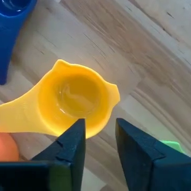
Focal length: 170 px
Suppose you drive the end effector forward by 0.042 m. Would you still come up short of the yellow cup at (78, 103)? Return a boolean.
true
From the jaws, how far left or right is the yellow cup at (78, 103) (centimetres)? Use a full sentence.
For the fingers to line up with the yellow cup at (78, 103), the hand should shift 2.0 cm to the left.
